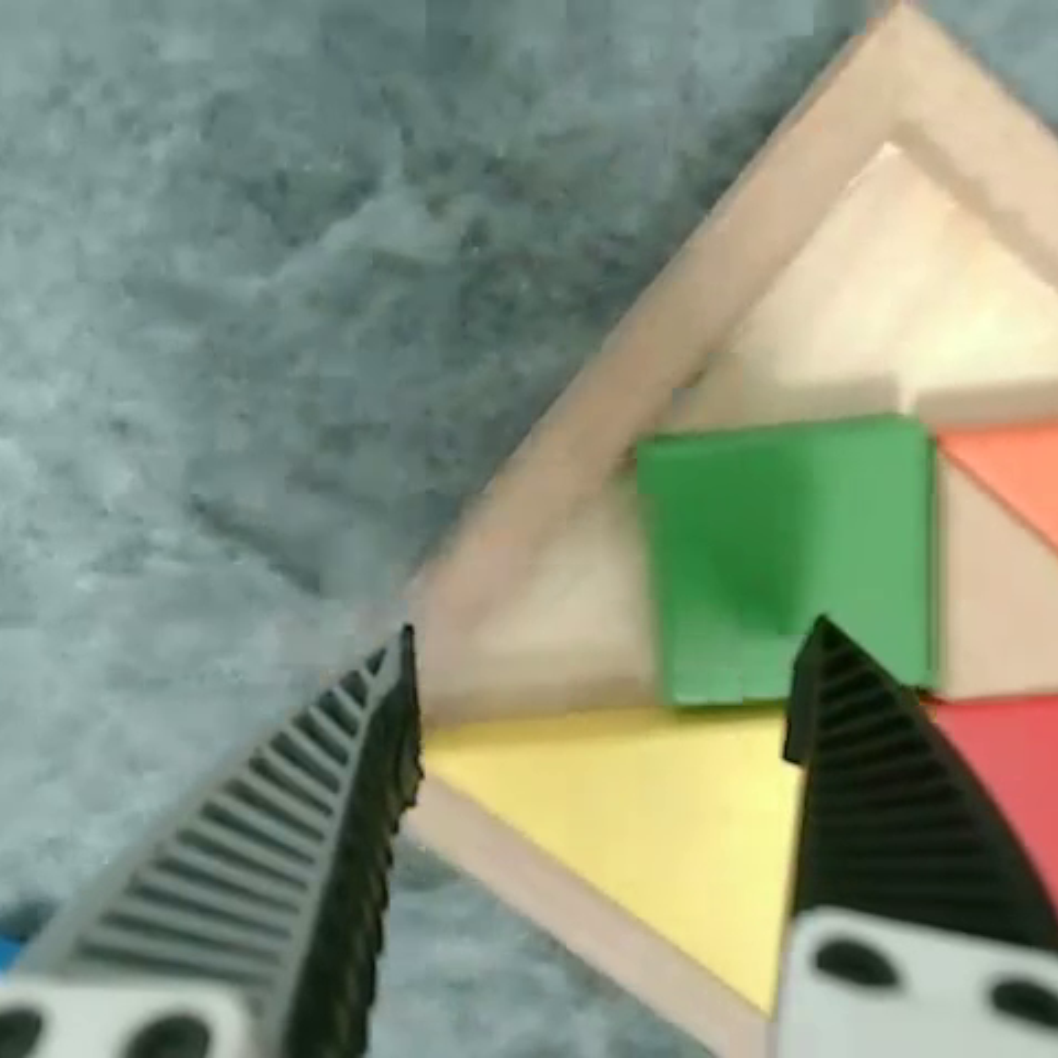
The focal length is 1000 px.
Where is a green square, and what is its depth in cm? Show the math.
Pixel: (785, 552)
Endpoints: (649, 575), (937, 548)
Size in the image = √((937 − 649)² + (575 − 548)²) = 289 px
Actual size ≈ 3.4 cm
Distance from the camera = focal length × actual size ÷ size in the image = 1000 × 3.4 ÷ 289 = 11.8 cm
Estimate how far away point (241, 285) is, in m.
0.10
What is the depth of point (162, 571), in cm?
11.9
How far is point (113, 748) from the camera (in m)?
0.13
